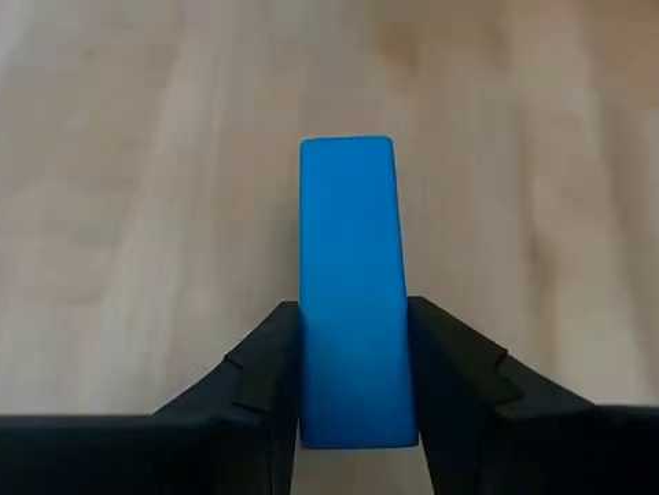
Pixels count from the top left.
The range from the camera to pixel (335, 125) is 16 cm.
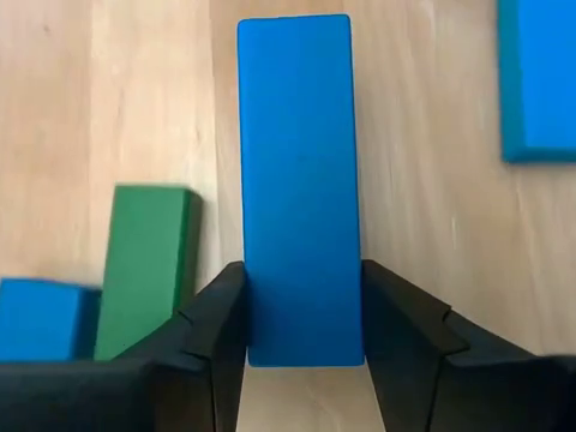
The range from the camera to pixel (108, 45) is 14 cm.
